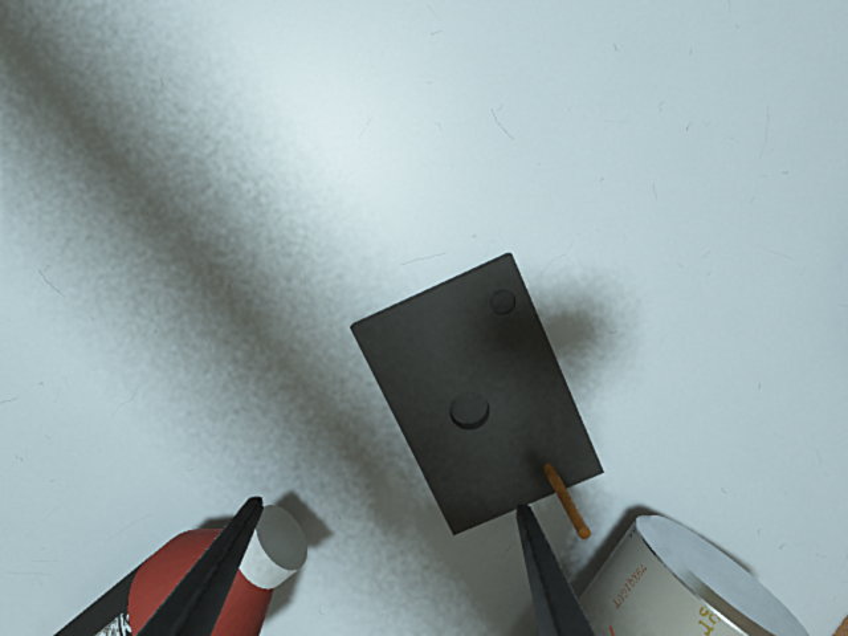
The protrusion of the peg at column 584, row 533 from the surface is 4.8 cm.
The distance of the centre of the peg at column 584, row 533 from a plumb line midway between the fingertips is 7.4 cm.
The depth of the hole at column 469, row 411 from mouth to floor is 0.7 cm.
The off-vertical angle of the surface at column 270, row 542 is 0 degrees.
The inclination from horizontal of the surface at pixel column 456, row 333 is 0 degrees.
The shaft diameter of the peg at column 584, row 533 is 0.5 cm.
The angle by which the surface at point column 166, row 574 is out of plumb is 27 degrees.
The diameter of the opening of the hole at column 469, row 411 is 1.8 cm.
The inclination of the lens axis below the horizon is 80 degrees.
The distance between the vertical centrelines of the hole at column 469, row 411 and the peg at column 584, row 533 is 4.7 cm.
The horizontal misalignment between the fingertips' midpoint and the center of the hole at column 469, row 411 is 3.2 cm.
